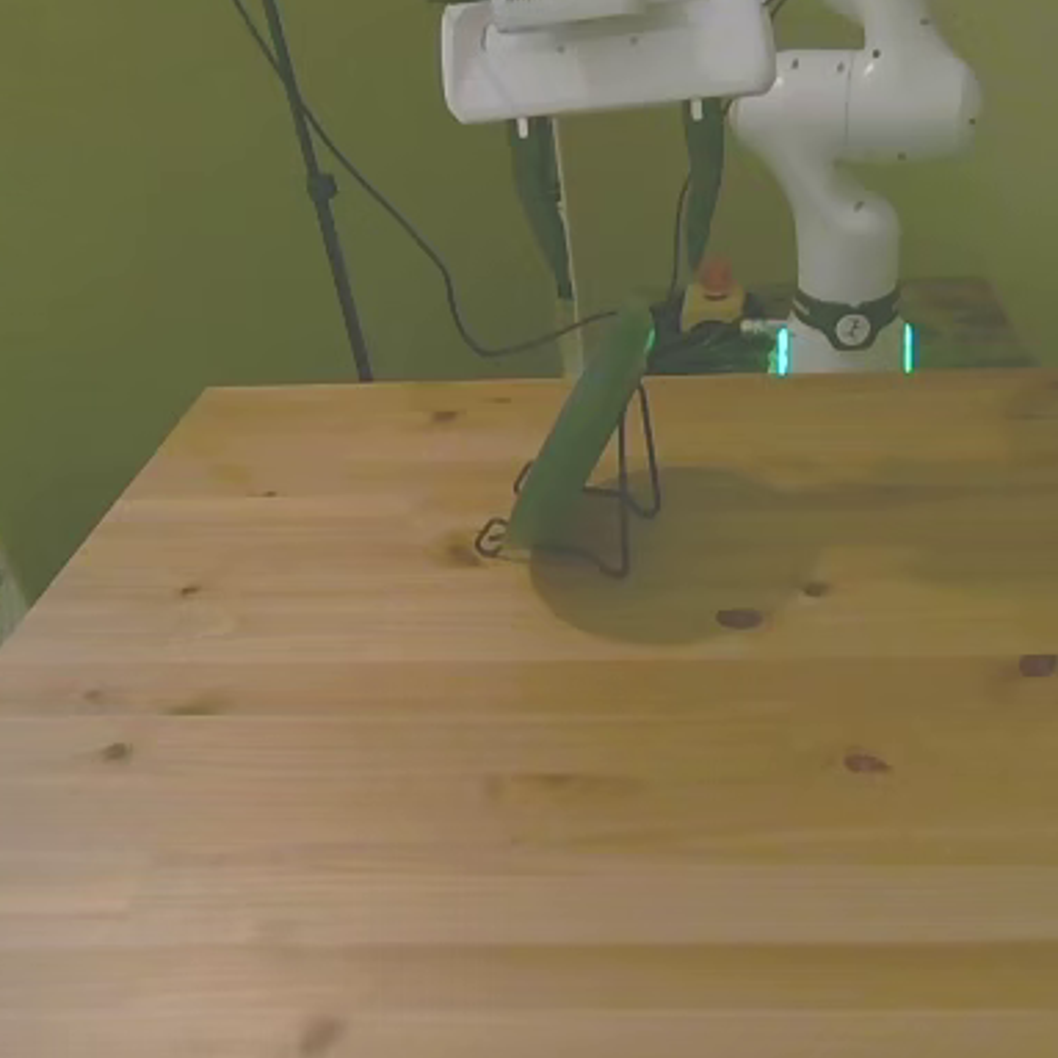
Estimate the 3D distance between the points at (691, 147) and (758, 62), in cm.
6.1
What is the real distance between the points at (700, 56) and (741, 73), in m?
0.03
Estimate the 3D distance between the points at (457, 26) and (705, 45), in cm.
15.0
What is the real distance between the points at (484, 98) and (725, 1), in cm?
15.5
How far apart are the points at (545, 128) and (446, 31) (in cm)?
7.8
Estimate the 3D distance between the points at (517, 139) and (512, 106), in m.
0.02
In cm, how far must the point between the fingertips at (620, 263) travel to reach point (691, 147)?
8.6
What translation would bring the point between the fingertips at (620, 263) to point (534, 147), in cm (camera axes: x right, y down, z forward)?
-5.1, -6.7, -1.9
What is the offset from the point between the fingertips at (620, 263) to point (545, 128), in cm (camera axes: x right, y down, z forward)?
-4.5, -8.0, -1.6
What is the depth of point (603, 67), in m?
0.62
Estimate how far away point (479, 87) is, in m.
0.64
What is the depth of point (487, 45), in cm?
63.5
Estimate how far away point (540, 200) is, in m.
0.66
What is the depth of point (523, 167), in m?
0.66
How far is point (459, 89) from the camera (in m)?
0.65
